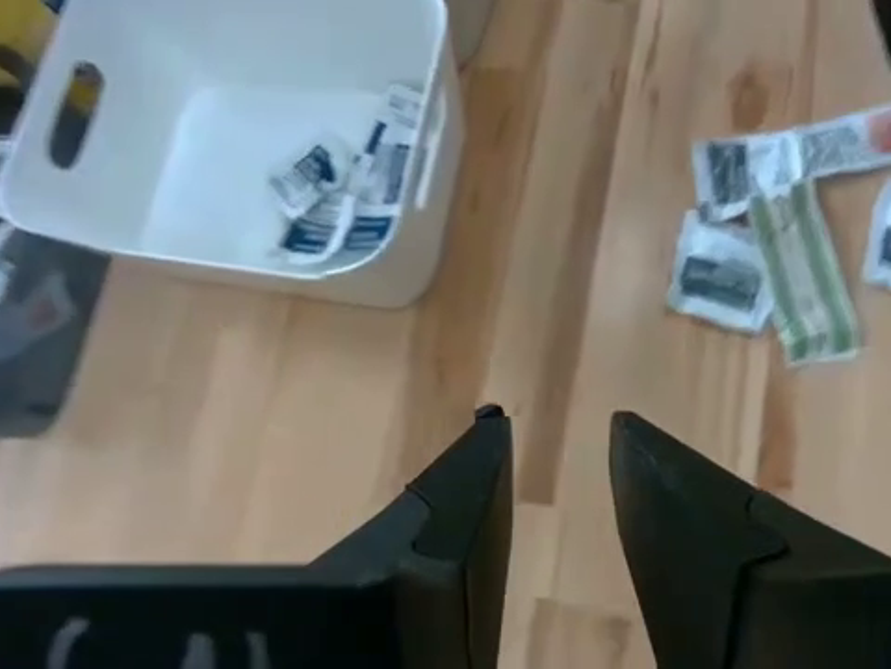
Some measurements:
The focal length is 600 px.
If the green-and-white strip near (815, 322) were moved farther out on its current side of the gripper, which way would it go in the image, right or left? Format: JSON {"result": "right"}
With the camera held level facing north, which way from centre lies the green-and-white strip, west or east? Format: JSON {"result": "east"}
